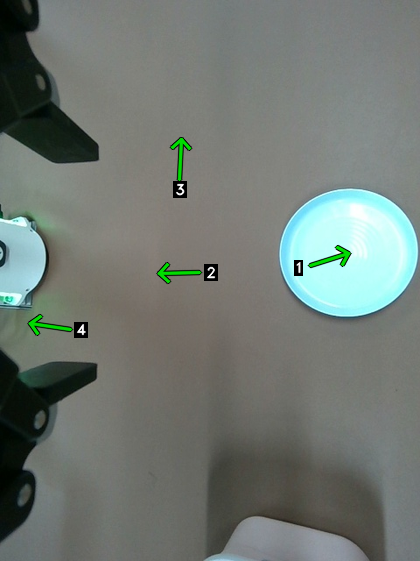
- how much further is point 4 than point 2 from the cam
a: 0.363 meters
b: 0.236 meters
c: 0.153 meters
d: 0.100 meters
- d
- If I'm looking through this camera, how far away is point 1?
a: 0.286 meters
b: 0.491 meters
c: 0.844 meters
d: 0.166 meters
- b
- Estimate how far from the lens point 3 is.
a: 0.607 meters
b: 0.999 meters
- a
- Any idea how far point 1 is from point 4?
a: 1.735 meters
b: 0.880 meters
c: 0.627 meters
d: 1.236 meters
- c
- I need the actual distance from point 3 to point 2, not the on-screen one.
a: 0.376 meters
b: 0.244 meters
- b
